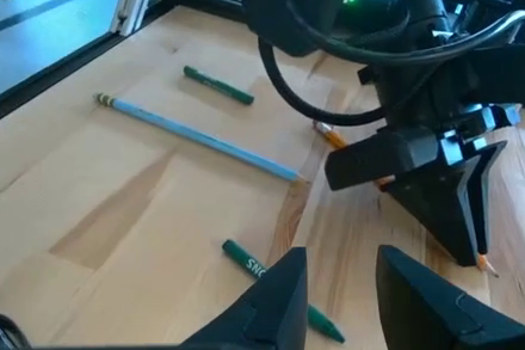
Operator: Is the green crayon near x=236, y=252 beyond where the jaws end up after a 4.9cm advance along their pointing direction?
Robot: yes
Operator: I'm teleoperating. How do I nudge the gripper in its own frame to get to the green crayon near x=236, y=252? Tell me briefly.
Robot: You'd move 4.8cm left, 5.5cm down and 10.5cm forward.
